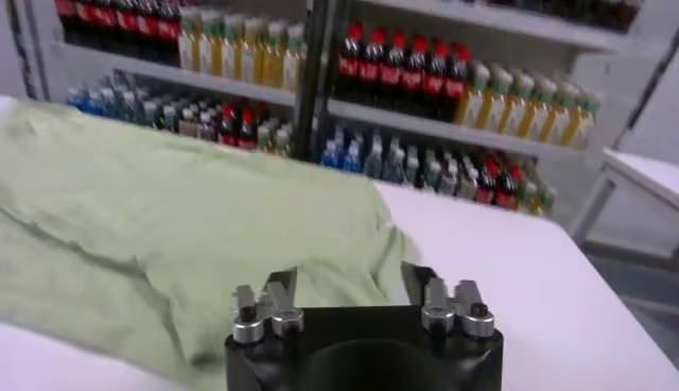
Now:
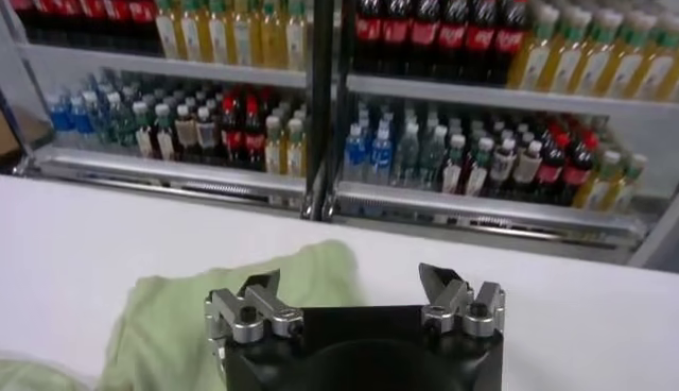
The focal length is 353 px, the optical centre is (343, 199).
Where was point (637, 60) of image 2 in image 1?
[545, 113]
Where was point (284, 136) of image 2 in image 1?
[271, 144]
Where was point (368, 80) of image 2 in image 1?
[345, 106]
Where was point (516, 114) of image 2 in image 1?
[461, 148]
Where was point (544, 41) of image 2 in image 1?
[480, 92]
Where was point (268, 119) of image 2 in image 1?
[260, 129]
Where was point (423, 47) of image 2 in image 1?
[390, 85]
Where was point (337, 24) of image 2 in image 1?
[324, 60]
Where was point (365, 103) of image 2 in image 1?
[342, 127]
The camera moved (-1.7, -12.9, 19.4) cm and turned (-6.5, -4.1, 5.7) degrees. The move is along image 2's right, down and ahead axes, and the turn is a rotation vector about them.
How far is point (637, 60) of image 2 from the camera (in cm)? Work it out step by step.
Match in image 1: (545, 113)
Lens distortion: small
Corrected for the turn = (545, 113) rotated by (6.5, 4.1, -5.7) degrees = (576, 41)
Parallax in x = 576 − 637 = -61 px
Pixels from centre = 576 − 343 = 233 px
Depth = (focal length × move right − pixels from centre × move ahead) ÷ parallax = (353 × (-1.7) − 233 × 19.4) ÷ (-61) = (-600.1 − 4520.2) ÷ (-61) = -5120.3 ÷ (-61) = 83.9 cm
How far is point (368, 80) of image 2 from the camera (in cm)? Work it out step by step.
Match in image 1: (345, 106)
Lens distortion: small
Corrected for the turn = (345, 106) rotated by (6.5, 4.1, -5.7) degrees = (359, 60)
Parallax in y = 60 − 80 = -20 px
Pixels from centre = 60 − 199 = -139 px
Depth = (focal length × move down − pixels from centre × move ahead) ÷ parallax = (353 × (-12.9) − (-139) × 19.4) ÷ (-20) = (-4553.7 − (-2696.6)) ÷ (-20) = -1857.1 ÷ (-20) = 92.9 cm
